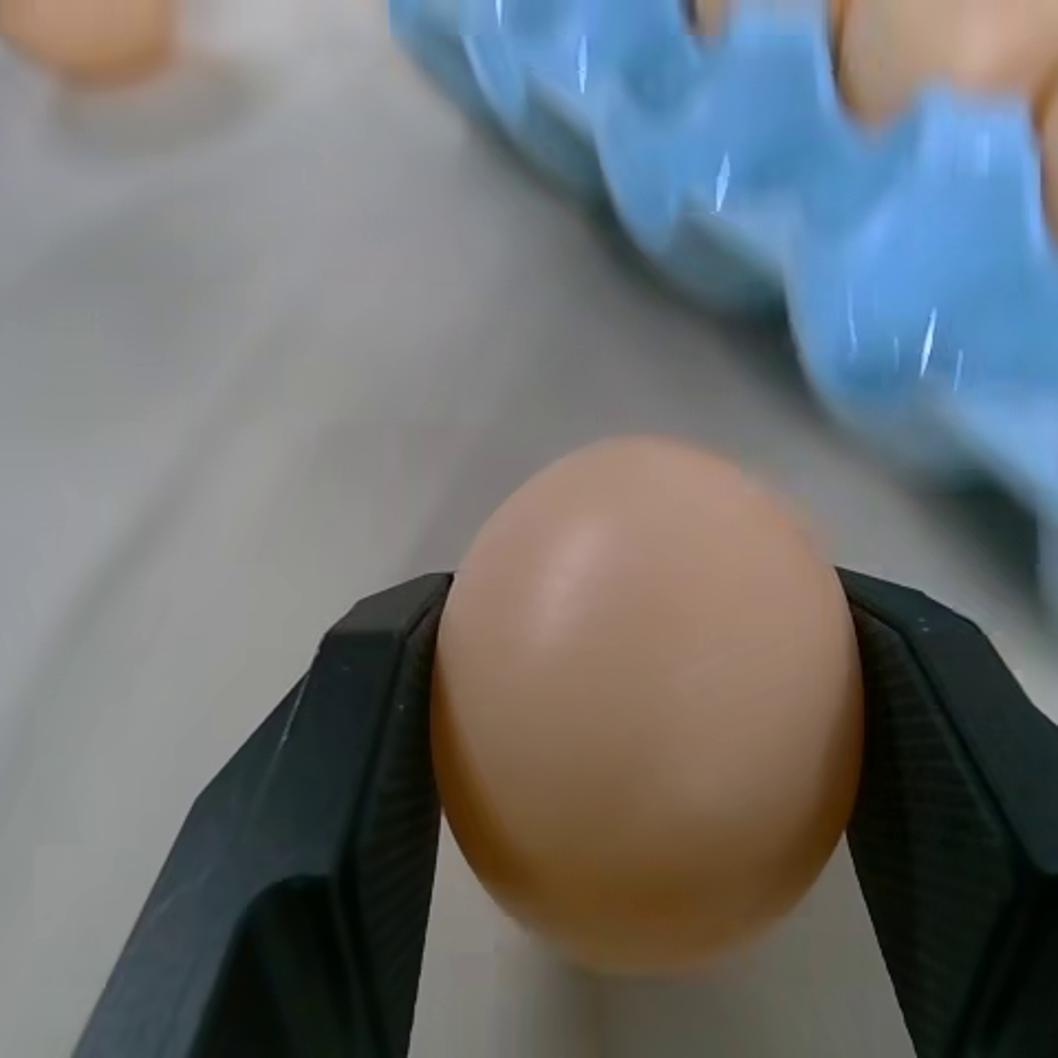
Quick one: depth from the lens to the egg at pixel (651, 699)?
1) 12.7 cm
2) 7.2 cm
2) 7.2 cm
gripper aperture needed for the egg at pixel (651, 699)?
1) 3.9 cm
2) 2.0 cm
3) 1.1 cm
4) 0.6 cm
1) 3.9 cm
